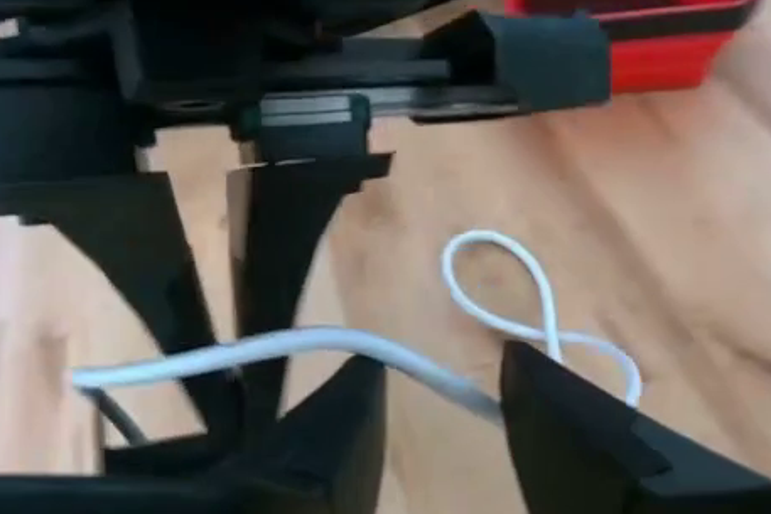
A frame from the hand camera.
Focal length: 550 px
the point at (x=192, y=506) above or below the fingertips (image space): Below
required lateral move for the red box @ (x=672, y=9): Right
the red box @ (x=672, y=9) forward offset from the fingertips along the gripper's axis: 17.0 centimeters
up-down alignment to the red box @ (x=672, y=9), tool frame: Up: 8.3 centimeters
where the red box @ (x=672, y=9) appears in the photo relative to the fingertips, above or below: Above
